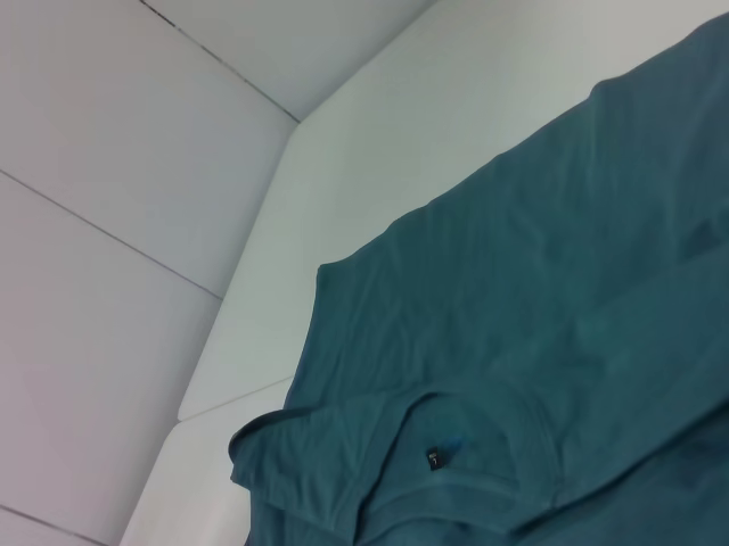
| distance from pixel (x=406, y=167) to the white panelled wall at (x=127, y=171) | 50 cm. |
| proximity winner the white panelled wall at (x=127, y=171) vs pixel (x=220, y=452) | Pixel (x=220, y=452). |
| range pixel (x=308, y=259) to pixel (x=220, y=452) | 26 cm. |
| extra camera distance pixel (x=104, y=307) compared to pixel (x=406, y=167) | 21 cm. |
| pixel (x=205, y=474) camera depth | 78 cm. |
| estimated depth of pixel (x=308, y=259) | 88 cm. |
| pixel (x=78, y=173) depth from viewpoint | 101 cm. |
